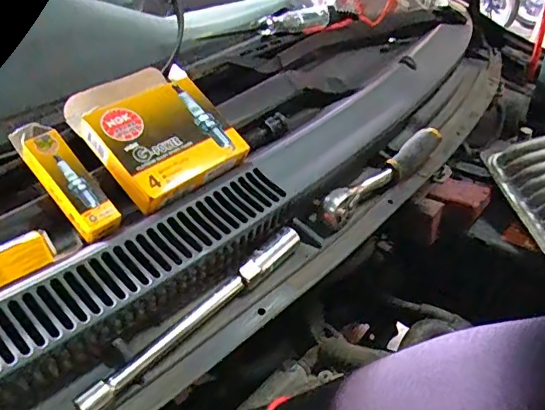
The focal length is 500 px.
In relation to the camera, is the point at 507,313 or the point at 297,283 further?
the point at 507,313

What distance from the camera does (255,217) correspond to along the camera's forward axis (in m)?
0.396

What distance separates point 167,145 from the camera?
1.309 ft

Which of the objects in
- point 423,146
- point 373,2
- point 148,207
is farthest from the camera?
point 373,2

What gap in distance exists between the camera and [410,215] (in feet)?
1.911

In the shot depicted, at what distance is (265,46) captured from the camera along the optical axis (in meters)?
0.575

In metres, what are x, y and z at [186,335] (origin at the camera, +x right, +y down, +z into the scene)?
(-0.061, 0.092, 0.355)

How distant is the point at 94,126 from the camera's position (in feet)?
1.270

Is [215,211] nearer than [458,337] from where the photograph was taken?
No

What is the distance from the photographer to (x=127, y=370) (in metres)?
0.315

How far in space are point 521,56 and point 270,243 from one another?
68.5 cm

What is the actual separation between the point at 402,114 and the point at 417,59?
0.103 meters

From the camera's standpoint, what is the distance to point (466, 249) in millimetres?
568

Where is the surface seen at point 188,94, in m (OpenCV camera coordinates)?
(-0.073, -0.095, 0.433)

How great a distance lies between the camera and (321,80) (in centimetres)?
56.5

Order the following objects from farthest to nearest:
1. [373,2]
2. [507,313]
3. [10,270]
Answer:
[373,2]
[507,313]
[10,270]

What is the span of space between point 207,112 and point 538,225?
373 mm

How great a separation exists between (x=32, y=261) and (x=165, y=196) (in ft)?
0.335

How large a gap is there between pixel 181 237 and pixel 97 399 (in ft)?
0.397

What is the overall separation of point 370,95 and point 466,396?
1.161ft

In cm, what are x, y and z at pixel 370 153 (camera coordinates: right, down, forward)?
(10.3, -5.5, 53.3)

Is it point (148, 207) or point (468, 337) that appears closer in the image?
point (468, 337)

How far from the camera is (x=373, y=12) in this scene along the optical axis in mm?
670
